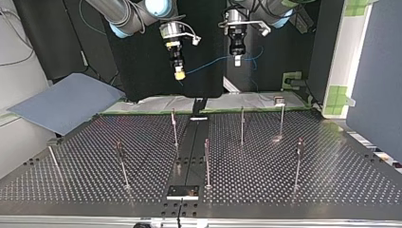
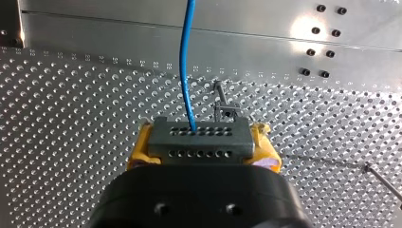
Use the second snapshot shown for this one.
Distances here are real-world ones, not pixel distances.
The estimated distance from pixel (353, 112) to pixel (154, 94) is thirty-two centimetres.
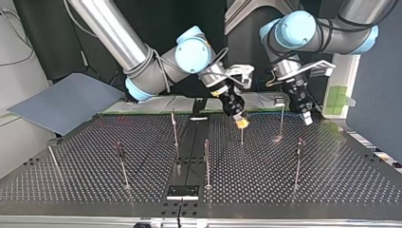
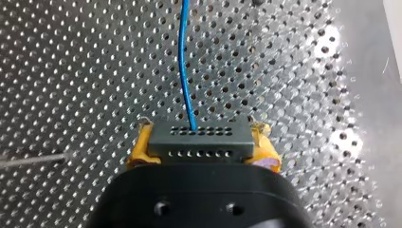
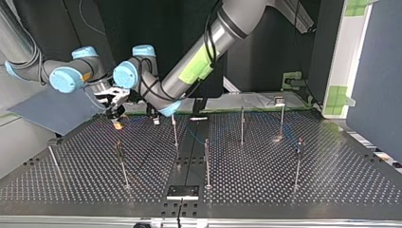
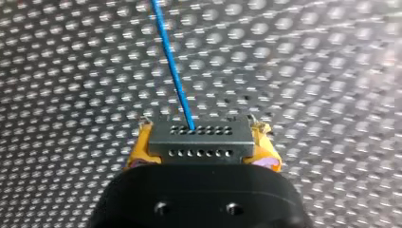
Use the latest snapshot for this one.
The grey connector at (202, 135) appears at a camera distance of twelve centimetres.
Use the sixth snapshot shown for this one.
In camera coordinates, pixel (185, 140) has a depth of twelve centimetres.
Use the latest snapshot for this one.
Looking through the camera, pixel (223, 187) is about eight centimetres away.
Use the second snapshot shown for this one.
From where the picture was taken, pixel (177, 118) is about forty-six centimetres away.
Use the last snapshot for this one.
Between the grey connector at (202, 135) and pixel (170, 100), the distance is seventeen centimetres.
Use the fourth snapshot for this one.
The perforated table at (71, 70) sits thirty-seven centimetres from the camera.
